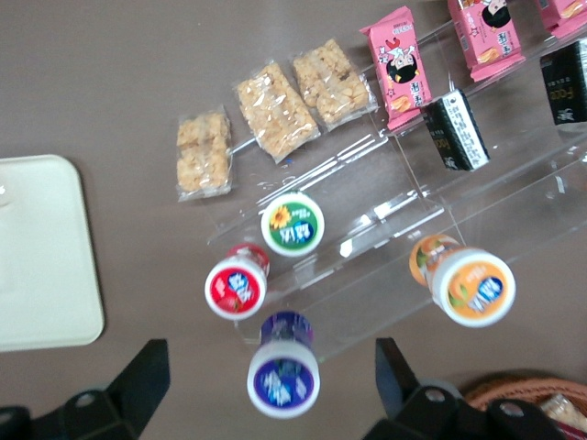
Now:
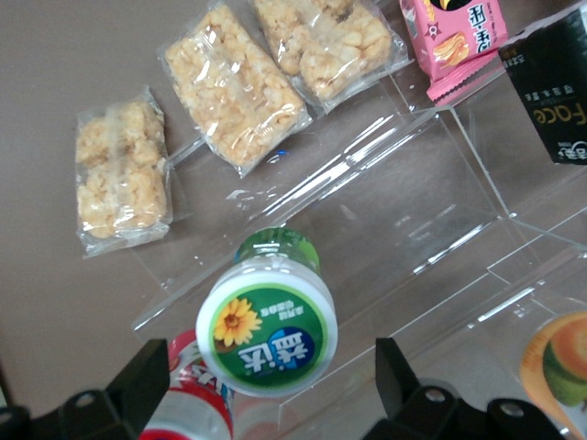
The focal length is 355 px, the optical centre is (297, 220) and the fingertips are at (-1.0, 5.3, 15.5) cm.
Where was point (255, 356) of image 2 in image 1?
[286, 233]
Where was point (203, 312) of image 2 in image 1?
[265, 211]
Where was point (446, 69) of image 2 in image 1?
[397, 113]
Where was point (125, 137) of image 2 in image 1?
[208, 133]
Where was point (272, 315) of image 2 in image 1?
[296, 215]
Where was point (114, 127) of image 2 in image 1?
[202, 127]
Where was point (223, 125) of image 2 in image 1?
[268, 132]
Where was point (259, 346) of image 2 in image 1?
[288, 229]
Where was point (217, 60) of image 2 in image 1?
[269, 94]
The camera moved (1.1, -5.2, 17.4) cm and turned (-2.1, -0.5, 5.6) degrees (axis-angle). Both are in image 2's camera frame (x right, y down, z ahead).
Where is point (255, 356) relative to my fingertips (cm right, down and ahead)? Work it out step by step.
In image 1: (286, 233)
Lens distortion: small
Without the rotation = (286, 233) rotated by (2.1, 0.5, -5.6) degrees = (290, 221)
Shift in y = 221 − 356 = -135 px
Pixels from centre = 221 − 220 = 1 px
Depth = (focal length × move down − pixels from centre × move ahead) / shift = (355 × (-5.2) − 1 × 17.4) / (-135) = (-1846 − 17.4) / (-135) = -1863.4 / (-135) = 13.8 cm
Right of the camera = (x − centre x) × depth / focal length = (255 − 297) × 13.8 / 355 = -1.6 cm
Down from the camera = (y − centre y) × depth / focal length = (356 − 220) × 13.8 / 355 = 5.3 cm
From the fingertips = (right, down, depth) − fingertips = (-1.6, 5.3, 13.8) − (-1.0, 5.3, 15.5) = (-0.6, 0.0, -1.7) cm
Would closing now pinch that exact spot? yes
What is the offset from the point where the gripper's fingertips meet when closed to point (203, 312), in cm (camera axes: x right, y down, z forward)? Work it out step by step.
In image 1: (265, 211)
Lens distortion: small
Without the rotation = (265, 211) rotated by (2.1, 0.5, -5.6) degrees = (267, 201)
Shift in y = 201 − 312 = -111 px
Pixels from centre = 201 − 220 = -19 px
Depth = (focal length × move down − pixels from centre × move ahead) / shift = (355 × (-5.2) − (-19) × 17.4) / (-111) = (-1846 − (-330.6)) / (-111) = -1515.4 / (-111) = 13.7 cm
Right of the camera = (x − centre x) × depth / focal length = (203 − 297) × 13.7 / 355 = -3.6 cm
Down from the camera = (y − centre y) × depth / focal length = (312 − 220) × 13.7 / 355 = 3.6 cm
From the fingertips = (right, down, depth) − fingertips = (-3.6, 3.6, 13.7) − (-1.0, 5.3, 15.5) = (-2.6, -1.7, -1.8) cm
Would closing now pinch that exact spot? no
